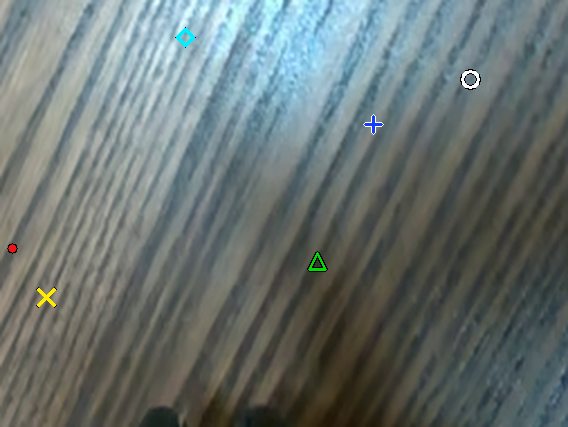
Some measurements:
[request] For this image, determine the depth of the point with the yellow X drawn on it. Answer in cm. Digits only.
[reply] 11.1
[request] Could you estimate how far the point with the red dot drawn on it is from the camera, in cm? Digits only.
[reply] 11.1
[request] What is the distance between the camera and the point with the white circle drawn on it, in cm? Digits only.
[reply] 10.0
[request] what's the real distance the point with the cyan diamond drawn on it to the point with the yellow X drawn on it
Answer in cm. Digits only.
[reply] 4.5
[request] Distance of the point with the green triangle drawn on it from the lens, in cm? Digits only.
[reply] 10.5
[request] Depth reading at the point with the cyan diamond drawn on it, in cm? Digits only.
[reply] 10.5
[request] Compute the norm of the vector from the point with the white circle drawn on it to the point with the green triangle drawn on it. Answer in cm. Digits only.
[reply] 3.2
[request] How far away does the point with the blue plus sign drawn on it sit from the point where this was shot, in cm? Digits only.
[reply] 10.2
